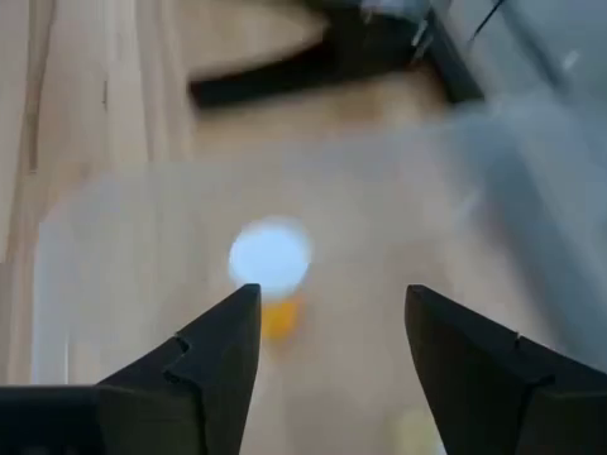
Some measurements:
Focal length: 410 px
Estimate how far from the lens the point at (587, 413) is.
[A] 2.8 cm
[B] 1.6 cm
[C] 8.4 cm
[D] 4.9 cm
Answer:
D
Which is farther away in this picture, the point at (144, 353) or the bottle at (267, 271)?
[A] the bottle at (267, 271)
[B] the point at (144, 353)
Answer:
B
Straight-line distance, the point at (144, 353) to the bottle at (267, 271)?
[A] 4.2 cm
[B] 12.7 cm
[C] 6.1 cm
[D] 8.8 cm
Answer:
D
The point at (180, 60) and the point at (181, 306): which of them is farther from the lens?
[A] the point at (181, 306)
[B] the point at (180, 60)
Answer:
B
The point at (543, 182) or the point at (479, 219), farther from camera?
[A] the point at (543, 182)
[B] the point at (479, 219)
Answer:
B
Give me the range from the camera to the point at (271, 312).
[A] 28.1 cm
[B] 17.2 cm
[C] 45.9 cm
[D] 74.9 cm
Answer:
B
